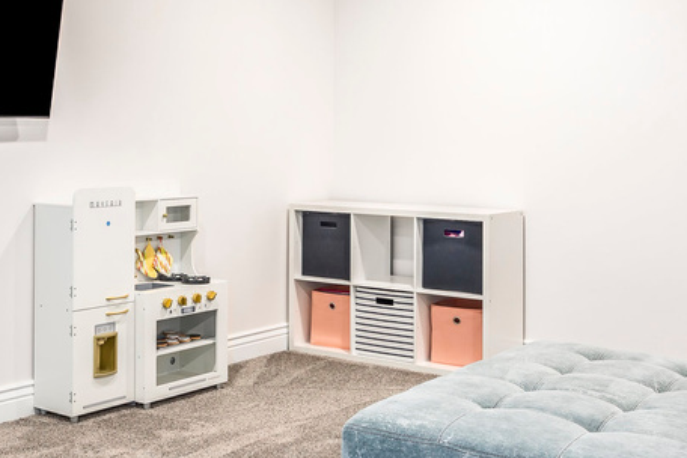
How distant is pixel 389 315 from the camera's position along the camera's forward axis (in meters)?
5.64

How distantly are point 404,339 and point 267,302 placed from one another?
82cm

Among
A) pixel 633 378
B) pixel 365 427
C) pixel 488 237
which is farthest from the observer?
pixel 488 237

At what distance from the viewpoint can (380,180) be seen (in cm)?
615

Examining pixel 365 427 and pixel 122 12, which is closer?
pixel 365 427

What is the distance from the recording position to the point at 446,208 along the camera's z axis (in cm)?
569

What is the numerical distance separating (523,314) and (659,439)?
3026mm

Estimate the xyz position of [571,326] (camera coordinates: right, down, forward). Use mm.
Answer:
(1167, 490, 5565)

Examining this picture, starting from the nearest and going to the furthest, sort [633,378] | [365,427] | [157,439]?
[365,427], [633,378], [157,439]

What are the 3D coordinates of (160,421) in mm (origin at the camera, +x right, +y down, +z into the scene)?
(-785, 815, 4424)

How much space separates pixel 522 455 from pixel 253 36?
3556 millimetres

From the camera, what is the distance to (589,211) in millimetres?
5467

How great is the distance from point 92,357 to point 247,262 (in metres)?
1.48

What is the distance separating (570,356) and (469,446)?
101cm

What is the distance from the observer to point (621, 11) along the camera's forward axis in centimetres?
530

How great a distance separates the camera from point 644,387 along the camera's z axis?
323cm

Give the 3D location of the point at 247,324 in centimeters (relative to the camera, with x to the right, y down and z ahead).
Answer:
(-54, 52, 574)

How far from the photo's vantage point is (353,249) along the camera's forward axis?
5790mm

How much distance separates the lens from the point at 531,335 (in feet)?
18.7

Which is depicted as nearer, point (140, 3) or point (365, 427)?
point (365, 427)

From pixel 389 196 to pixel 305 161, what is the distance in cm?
53

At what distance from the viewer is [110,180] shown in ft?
15.9

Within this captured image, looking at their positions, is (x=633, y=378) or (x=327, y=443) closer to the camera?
(x=633, y=378)
